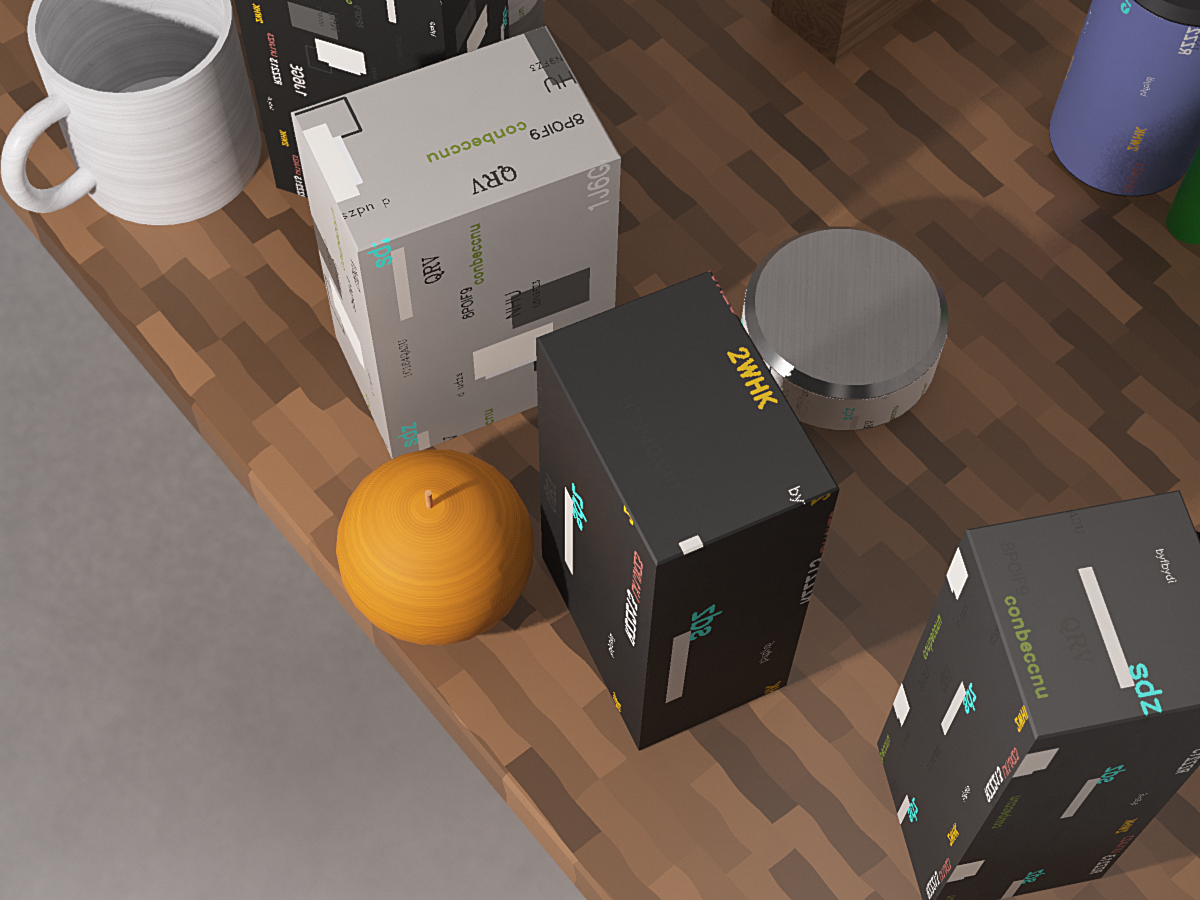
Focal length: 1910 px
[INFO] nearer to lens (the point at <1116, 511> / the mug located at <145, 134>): the point at <1116, 511>
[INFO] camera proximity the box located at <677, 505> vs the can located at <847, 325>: the box
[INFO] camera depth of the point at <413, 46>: 0.73 m
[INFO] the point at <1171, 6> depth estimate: 0.76 m
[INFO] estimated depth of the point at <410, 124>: 0.68 m
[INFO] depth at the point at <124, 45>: 0.86 m
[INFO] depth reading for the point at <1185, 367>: 0.82 m
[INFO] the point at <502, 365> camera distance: 0.76 m
